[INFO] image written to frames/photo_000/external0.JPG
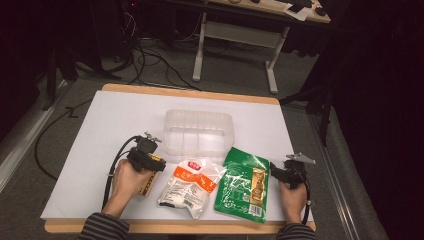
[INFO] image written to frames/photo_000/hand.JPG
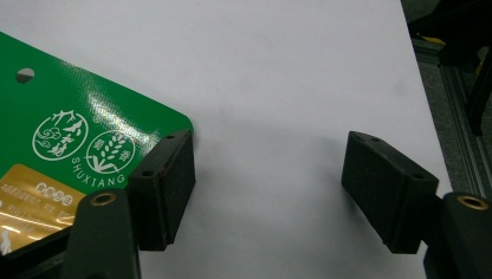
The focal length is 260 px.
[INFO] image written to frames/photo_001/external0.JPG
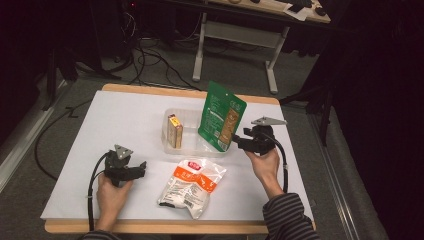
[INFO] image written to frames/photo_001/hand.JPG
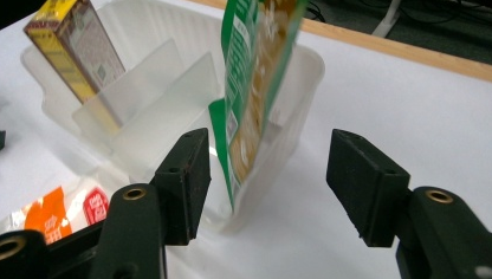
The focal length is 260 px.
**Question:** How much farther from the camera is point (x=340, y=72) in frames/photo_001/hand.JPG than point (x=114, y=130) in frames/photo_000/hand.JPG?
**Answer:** 0.206 m

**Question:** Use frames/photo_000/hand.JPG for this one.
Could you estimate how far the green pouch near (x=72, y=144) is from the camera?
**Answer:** 0.100 m

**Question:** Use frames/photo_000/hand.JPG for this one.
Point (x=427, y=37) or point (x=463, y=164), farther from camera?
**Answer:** Point (x=427, y=37)

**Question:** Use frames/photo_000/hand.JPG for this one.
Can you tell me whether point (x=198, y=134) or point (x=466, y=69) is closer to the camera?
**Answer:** Point (x=198, y=134)

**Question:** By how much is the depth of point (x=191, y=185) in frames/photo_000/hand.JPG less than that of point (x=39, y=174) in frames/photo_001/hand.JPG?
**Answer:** 0.157 m

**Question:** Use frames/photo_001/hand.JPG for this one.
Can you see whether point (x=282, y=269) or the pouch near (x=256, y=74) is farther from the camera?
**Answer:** Point (x=282, y=269)

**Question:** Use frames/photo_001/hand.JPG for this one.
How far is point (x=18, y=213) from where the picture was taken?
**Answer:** 0.230 m

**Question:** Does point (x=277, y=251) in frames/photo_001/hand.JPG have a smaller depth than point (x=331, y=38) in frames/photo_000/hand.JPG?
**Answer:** No

